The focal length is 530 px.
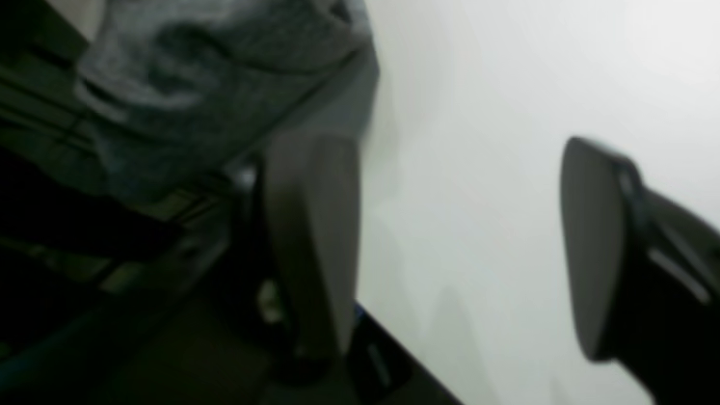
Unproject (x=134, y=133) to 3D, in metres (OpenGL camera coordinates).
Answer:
(-0.094, 0.029, -0.249)

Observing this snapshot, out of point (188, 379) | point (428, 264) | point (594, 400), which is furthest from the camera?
point (428, 264)

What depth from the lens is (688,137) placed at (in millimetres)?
164

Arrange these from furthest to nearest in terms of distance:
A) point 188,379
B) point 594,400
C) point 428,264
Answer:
point 428,264, point 594,400, point 188,379

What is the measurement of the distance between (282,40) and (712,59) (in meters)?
0.16

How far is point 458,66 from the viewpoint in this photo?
0.23 meters

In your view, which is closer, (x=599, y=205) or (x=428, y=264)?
(x=599, y=205)

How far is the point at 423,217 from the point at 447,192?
0.047 feet

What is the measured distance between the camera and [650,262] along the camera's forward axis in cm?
7.2

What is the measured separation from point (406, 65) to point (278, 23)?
0.07 metres

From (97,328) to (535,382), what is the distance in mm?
140

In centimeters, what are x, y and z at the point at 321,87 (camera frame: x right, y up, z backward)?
(-1.8, 5.8, -27.9)

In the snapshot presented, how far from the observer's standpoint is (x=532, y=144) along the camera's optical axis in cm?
19.9

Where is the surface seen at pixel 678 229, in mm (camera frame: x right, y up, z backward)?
(47, -4, -71)

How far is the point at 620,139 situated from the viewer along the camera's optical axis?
0.584ft

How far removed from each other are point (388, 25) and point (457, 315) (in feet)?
0.50

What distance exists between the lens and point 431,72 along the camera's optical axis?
0.24 metres

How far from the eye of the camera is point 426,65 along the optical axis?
0.807 ft

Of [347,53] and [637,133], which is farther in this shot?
[347,53]

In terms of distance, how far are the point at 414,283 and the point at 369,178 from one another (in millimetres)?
56

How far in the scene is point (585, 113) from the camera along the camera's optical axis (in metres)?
0.19

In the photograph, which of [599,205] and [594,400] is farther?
[594,400]

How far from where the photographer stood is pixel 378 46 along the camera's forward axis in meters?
0.27
